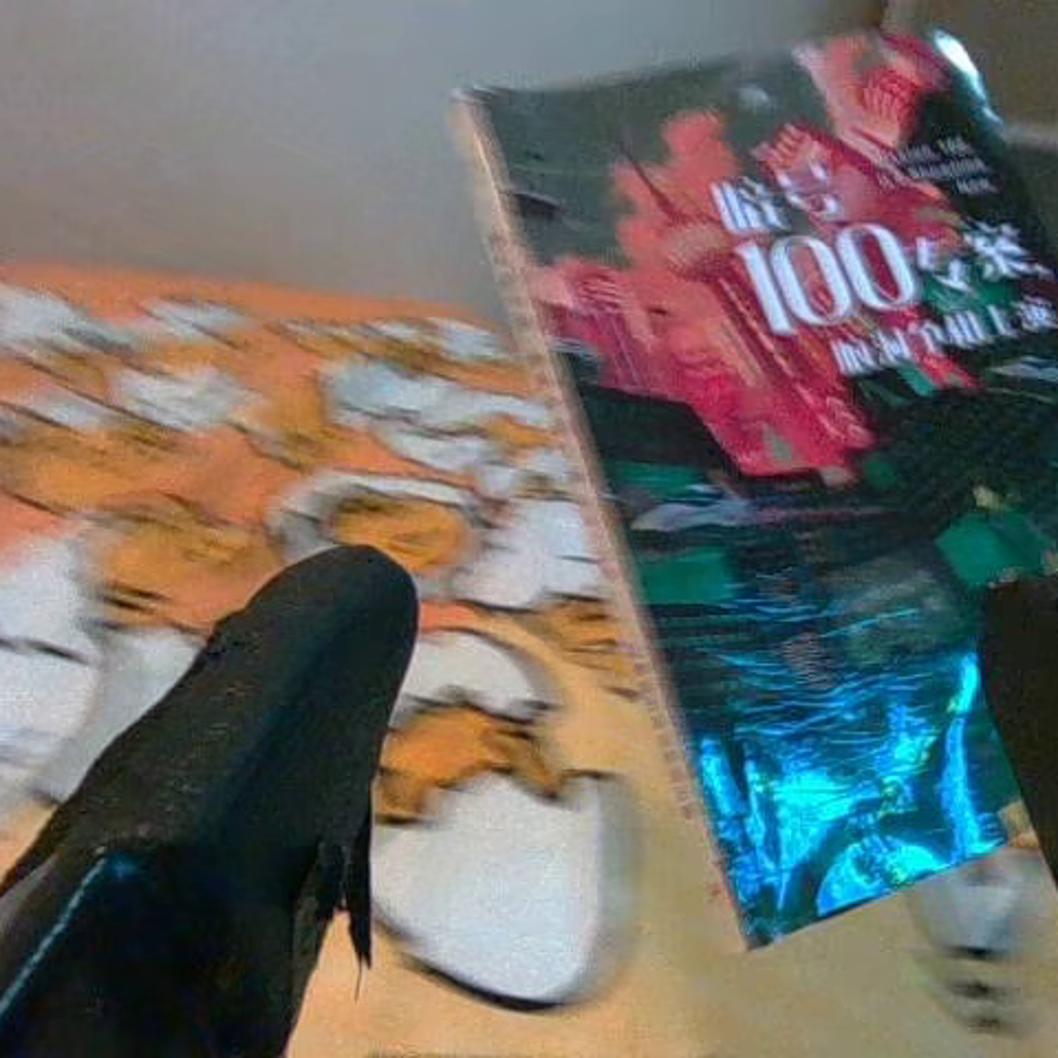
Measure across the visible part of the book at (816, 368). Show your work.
True span ≈ 19.6 cm
Edge pixels: (708, 65), (989, 850)
Apparent span = √((989 − 708)² + (850 − 65)²) = 834 px
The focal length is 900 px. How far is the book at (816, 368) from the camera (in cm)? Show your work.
Distance from the camera = focal length × true span ÷ apparent span = 900 × 19.6 ÷ 834 = 21.2 cm
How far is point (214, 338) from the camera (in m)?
0.96
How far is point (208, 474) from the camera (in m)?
0.68
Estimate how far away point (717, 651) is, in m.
0.19
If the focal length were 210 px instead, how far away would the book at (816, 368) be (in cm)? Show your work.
Distance from the camera = focal length × true span ÷ apparent span = 210 × 19.6 ÷ 834 = 4.9 cm
